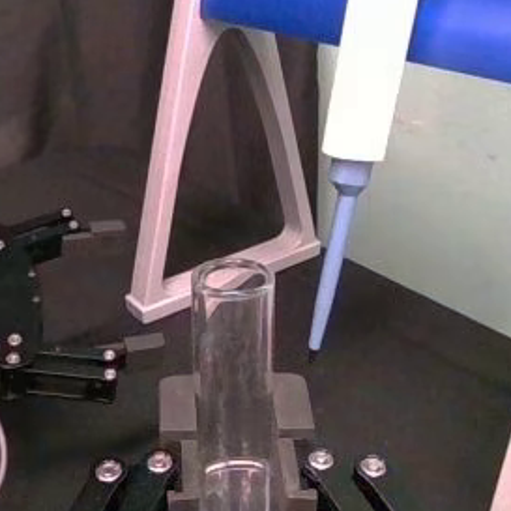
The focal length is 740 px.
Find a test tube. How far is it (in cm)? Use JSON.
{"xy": [234, 304], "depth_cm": 13.8}
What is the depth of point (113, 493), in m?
0.131
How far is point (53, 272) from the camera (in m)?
0.589
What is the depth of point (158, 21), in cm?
82.5
